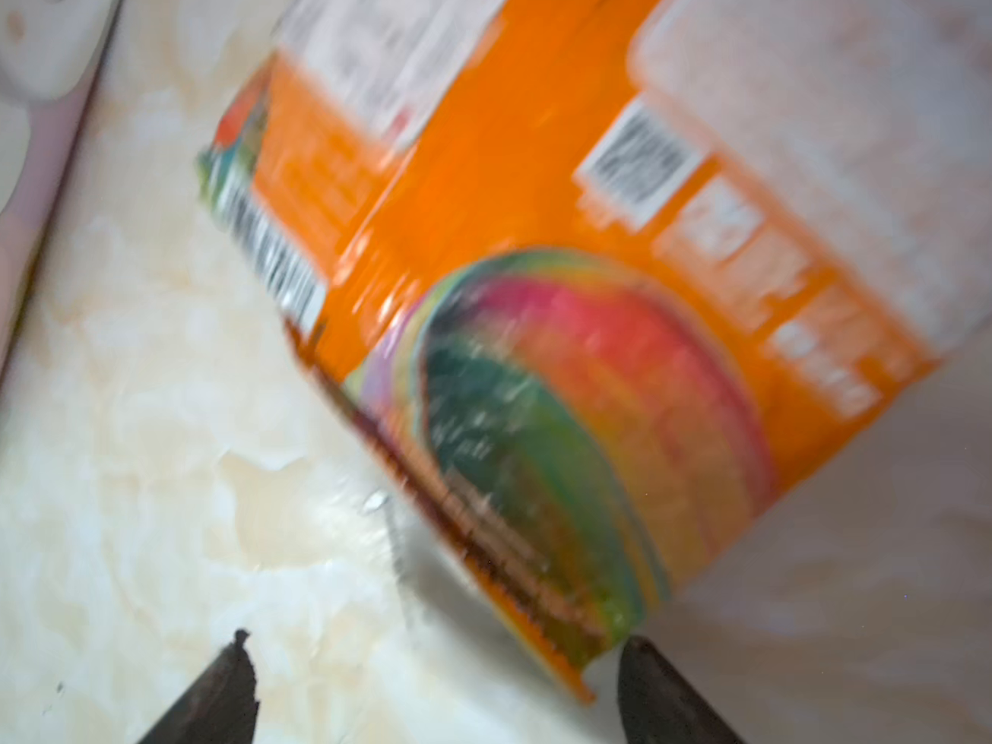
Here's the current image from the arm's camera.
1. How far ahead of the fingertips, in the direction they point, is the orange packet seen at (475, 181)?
approximately 0.020 meters
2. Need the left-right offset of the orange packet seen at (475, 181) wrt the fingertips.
right: 0.008 meters
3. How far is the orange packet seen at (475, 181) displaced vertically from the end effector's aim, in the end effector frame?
up: 0.077 meters
